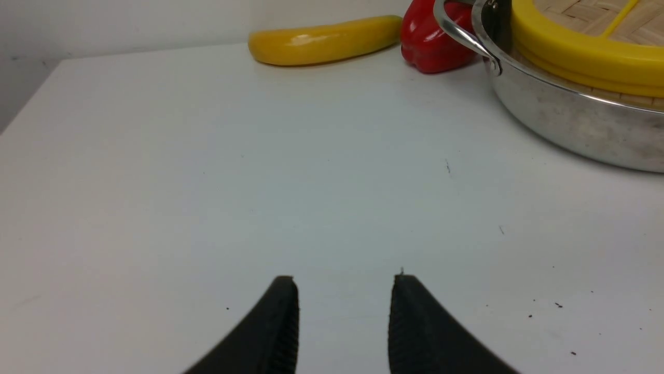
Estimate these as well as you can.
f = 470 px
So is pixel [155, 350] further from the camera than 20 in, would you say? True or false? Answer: False.
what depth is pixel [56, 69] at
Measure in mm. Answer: 521 mm.
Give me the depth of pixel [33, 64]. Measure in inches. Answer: 21.5 in.
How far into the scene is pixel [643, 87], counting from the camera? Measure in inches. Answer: 11.2 in.
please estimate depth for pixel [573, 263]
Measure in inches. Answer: 11.1 in.
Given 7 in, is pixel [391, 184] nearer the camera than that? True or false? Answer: False.
